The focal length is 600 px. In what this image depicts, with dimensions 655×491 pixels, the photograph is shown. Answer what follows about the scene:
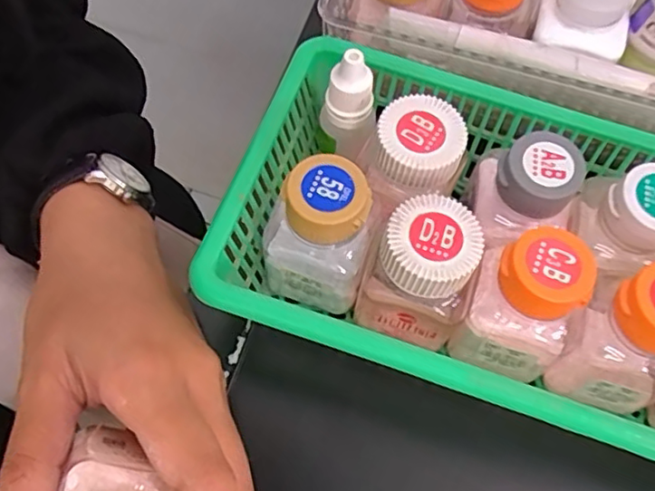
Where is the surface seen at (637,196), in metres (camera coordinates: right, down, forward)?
(0.112, -0.018, 0.217)

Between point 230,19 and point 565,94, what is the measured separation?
48.9 centimetres

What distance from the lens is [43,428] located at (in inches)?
7.45

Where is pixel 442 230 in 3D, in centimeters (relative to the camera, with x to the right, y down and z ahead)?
(4.1, -0.5, 21.3)

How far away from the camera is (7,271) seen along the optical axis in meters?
0.316

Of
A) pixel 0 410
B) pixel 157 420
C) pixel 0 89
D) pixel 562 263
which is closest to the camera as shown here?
pixel 157 420

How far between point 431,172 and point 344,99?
0.158 ft

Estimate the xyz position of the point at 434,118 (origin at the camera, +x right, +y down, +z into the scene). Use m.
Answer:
(0.041, -0.049, 0.231)

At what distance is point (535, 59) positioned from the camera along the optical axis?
0.263 meters

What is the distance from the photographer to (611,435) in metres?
0.200

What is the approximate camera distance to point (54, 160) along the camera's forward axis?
0.263 meters

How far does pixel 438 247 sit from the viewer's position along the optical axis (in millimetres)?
210

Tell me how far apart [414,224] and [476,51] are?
0.097 metres

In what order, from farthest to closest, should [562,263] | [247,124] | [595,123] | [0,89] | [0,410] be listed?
[247,124] > [0,410] > [0,89] > [595,123] > [562,263]

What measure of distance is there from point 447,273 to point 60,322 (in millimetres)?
134

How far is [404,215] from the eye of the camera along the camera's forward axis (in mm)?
214

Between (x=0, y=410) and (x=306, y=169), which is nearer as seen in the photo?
(x=306, y=169)

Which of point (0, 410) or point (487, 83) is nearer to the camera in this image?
point (487, 83)

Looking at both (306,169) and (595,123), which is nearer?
(306,169)

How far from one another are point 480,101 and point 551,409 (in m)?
0.131

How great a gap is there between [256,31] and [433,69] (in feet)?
1.464

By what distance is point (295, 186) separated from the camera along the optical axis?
0.213 m

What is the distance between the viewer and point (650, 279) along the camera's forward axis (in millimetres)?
201
